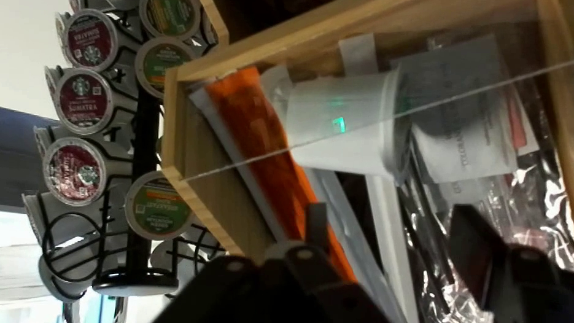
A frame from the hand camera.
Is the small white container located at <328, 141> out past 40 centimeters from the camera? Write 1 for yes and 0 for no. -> 0
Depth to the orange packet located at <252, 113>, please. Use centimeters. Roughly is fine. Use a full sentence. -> The orange packet located at <252, 113> appears at a camera distance of 21 centimeters.
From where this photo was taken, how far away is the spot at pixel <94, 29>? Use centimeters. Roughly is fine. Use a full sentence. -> The spot at pixel <94, 29> sits 37 centimeters from the camera.
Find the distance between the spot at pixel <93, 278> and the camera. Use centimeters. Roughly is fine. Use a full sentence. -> In camera coordinates, the spot at pixel <93, 278> has a depth of 38 centimeters.
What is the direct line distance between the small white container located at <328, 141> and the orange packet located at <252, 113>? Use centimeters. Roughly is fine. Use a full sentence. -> Between the small white container located at <328, 141> and the orange packet located at <252, 113>, the distance is 5 centimeters.
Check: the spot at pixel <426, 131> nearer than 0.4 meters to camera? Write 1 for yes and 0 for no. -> 1
